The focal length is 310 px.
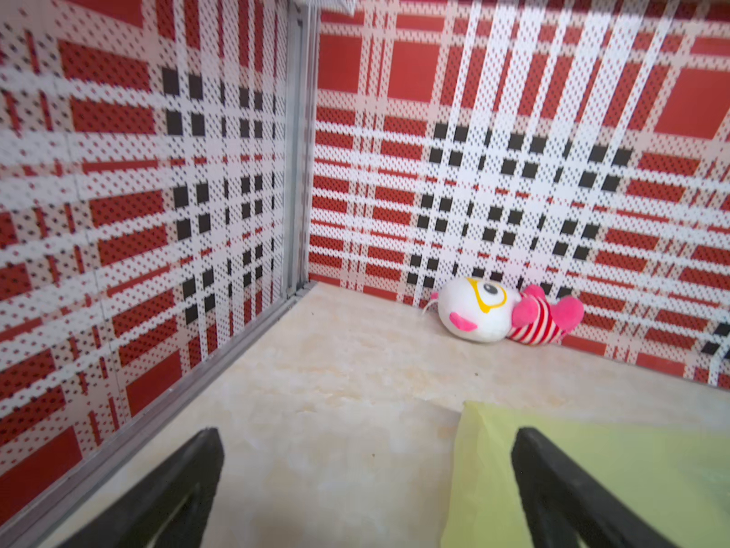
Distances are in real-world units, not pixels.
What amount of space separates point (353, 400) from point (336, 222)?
1.045 ft

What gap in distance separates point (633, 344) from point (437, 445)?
436mm

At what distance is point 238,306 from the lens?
0.475 m

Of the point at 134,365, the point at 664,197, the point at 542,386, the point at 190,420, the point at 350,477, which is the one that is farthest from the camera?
the point at 664,197

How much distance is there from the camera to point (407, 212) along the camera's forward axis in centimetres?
52.8

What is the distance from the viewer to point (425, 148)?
19.02 inches

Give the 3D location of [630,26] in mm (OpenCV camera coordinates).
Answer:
(323, -282, 370)

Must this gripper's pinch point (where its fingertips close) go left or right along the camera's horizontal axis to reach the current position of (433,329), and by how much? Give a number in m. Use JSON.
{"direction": "right", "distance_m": 0.108}

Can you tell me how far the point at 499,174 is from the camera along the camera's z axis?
471mm

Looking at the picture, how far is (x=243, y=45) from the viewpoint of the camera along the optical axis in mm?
366

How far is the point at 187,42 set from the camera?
0.974 ft

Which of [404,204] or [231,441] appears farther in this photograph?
[404,204]

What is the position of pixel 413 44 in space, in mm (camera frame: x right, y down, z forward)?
(69, -306, 436)

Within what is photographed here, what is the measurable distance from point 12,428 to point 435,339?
1.421 ft

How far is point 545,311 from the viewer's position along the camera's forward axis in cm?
44.0

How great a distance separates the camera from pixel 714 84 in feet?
1.214

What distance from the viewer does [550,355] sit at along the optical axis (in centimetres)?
46.1

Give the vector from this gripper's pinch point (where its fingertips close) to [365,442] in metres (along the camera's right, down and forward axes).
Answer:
(0.001, 0.100, 0.197)

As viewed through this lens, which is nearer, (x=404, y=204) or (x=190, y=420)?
(x=190, y=420)

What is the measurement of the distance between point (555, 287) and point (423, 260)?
221mm

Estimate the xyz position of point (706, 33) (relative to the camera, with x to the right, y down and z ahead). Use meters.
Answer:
(0.400, -0.265, 0.356)

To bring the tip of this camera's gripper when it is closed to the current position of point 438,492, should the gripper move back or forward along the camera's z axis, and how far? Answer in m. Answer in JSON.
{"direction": "forward", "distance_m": 0.164}

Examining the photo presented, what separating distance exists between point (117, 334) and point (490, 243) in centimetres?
50.7

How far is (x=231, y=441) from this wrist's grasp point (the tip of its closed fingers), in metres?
0.235

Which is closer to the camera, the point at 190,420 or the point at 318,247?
the point at 190,420

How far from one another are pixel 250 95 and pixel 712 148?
602 mm

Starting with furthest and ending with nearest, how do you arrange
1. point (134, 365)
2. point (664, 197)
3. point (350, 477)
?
point (664, 197)
point (134, 365)
point (350, 477)
